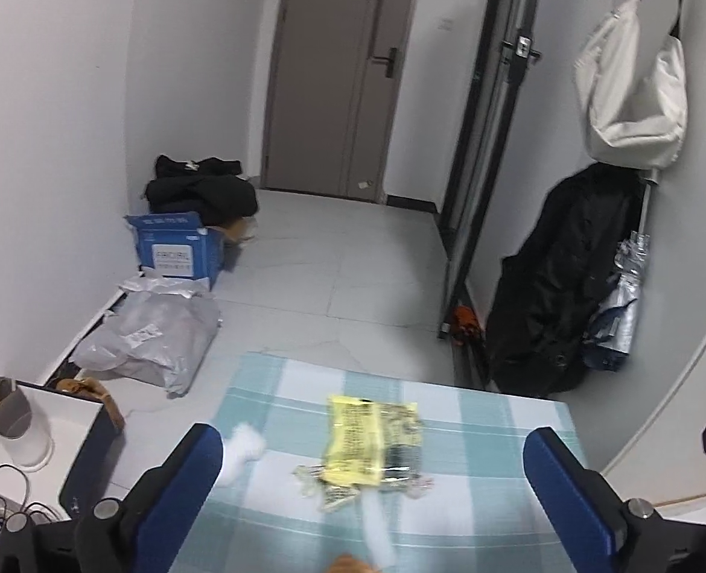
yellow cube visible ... NO
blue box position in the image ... (178,246)
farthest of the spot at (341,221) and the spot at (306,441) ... spot at (341,221)
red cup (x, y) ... not visible
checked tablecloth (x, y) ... (467,460)
